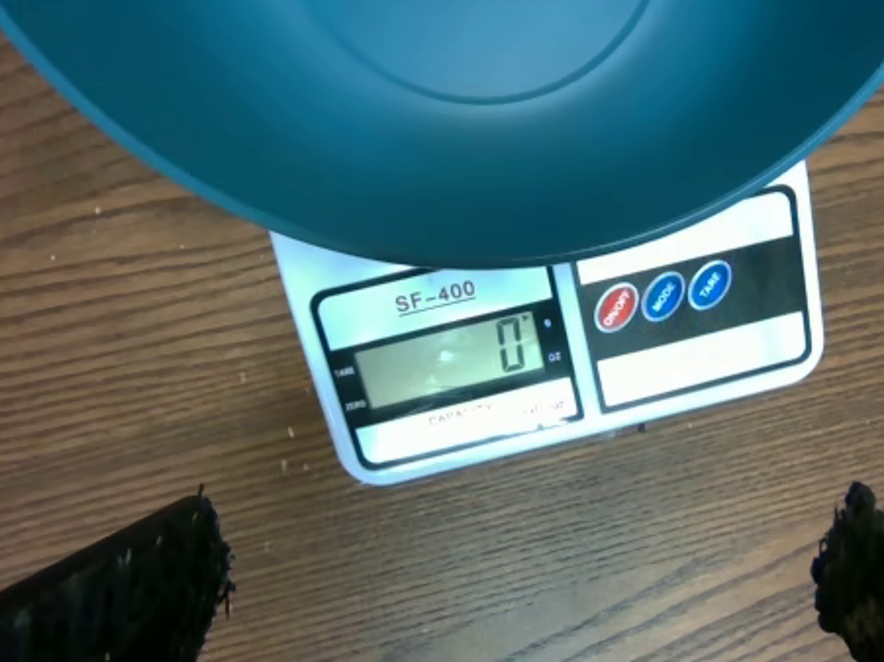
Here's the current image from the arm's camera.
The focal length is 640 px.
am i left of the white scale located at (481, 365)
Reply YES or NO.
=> NO.
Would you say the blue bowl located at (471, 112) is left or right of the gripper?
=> Hmm, left.
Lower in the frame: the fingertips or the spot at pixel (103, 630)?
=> In the frame, the spot at pixel (103, 630) appears lower than the fingertips.
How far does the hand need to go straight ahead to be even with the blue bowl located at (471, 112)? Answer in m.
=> The blue bowl located at (471, 112) is 0.107 m ahead.
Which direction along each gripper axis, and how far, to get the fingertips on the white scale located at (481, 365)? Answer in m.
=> The TCP reaches the white scale located at (481, 365) after a tool-frame translation of 0.016 m to the left, 0.024 m down and 0.090 m forward.
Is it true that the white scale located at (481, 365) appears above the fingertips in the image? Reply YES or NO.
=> YES.
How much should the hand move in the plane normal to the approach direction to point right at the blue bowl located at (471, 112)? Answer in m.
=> To line the gripper up with the blue bowl located at (471, 112) in its own frame, it should move 0.017 m to the left and 0.045 m up.
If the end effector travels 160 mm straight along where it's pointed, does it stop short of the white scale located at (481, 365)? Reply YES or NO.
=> NO.
